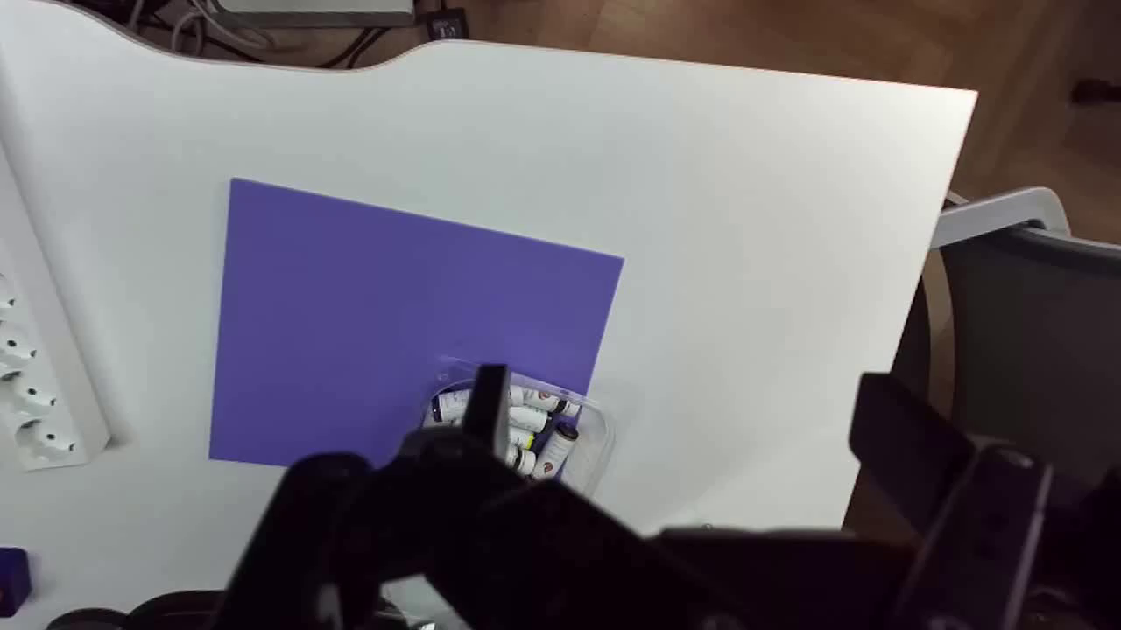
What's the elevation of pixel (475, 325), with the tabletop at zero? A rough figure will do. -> 0 in.
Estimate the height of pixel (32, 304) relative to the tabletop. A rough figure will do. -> 1 in.
